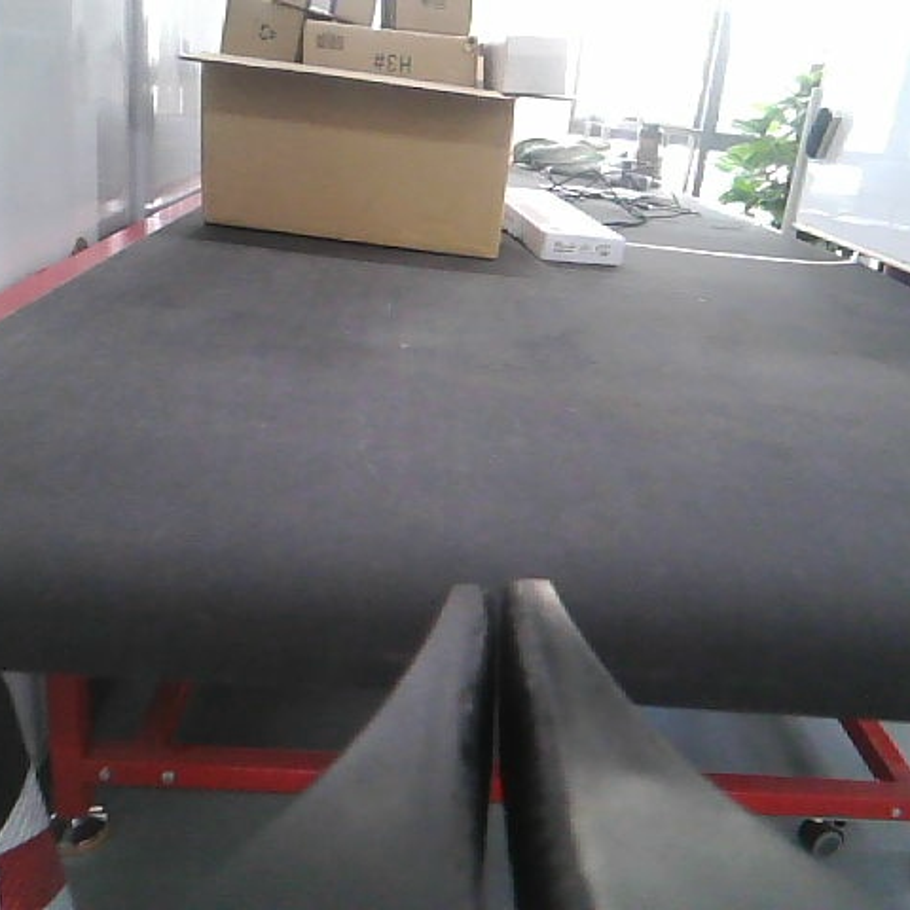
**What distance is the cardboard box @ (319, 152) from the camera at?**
1.392 m from the camera.

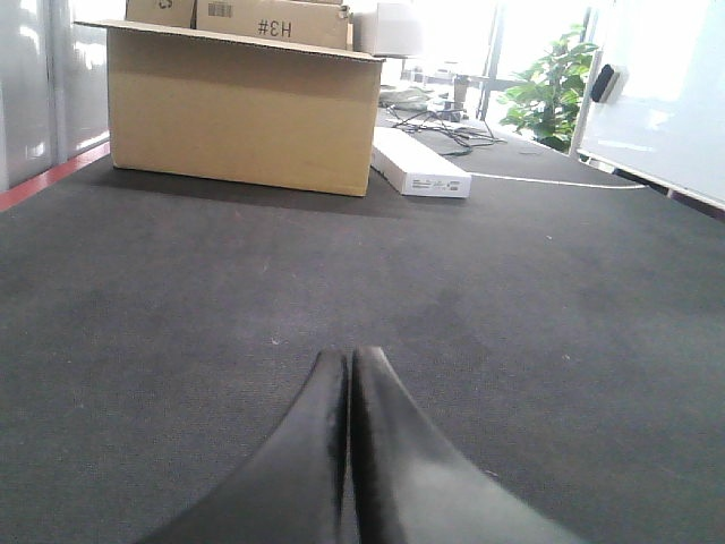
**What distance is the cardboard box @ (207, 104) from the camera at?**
0.941 m from the camera.

